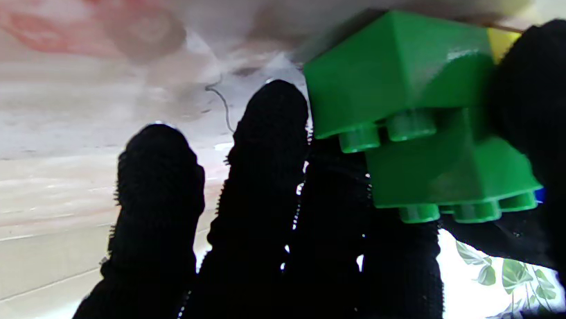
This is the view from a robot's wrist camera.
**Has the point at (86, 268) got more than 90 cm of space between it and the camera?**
nope

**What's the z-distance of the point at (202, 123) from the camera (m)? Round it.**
approx. 0.13 m

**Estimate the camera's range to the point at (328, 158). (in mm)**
approx. 104 mm

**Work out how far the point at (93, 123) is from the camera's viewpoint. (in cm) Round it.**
approx. 11 cm

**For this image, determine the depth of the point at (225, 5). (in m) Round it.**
approx. 0.06 m

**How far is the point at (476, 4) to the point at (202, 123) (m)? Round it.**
approx. 0.09 m

